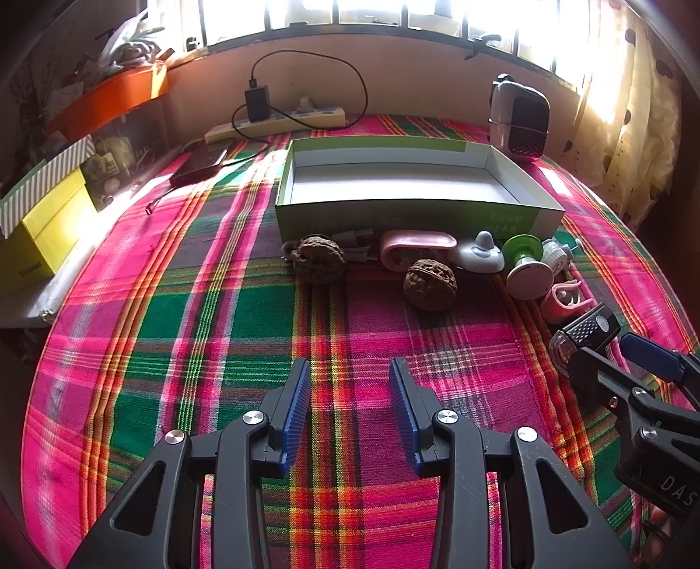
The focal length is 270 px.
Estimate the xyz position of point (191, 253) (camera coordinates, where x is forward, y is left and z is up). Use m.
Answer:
(0.190, 0.128, 0.036)

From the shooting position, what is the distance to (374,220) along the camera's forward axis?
0.173 metres

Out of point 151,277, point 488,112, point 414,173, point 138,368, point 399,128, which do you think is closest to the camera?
point 138,368

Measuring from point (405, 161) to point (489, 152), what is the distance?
0.369 ft

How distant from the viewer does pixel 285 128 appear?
39.0cm

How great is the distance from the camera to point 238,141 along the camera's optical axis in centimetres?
38.5

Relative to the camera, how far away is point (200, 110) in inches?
16.42

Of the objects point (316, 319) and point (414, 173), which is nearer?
point (316, 319)

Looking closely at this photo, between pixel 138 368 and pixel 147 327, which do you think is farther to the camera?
pixel 147 327

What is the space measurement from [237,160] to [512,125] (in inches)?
15.62

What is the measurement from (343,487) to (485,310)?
12.6 cm

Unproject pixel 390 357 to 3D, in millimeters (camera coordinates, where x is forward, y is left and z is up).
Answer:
(133, -21, -30)

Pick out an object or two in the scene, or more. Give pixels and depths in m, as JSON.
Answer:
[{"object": "box", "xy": [411, 175], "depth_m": 0.260}]

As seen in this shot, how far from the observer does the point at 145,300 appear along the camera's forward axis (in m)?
0.159

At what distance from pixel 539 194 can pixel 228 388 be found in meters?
0.298

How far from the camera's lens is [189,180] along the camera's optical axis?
10.93 inches

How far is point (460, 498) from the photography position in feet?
0.148

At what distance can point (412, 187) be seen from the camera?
243mm
